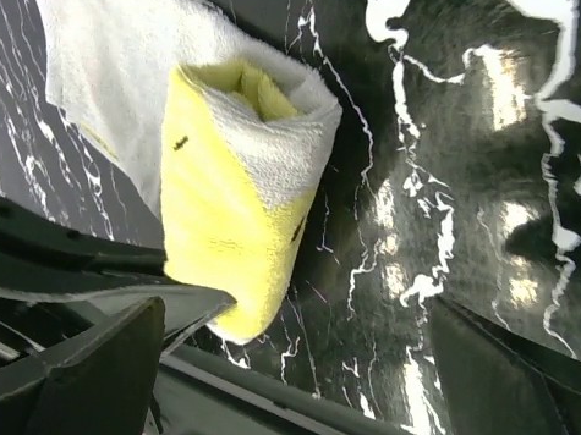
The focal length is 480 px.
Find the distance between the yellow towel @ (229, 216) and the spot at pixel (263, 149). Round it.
3 cm
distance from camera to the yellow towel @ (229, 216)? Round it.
18 cm
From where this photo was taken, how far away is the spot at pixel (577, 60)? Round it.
13 cm
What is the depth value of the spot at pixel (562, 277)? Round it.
15 cm
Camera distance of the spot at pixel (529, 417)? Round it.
8 cm
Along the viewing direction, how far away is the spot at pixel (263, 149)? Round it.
16 cm
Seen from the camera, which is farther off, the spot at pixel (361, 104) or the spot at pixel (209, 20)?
the spot at pixel (209, 20)
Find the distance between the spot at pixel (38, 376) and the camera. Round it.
8 cm
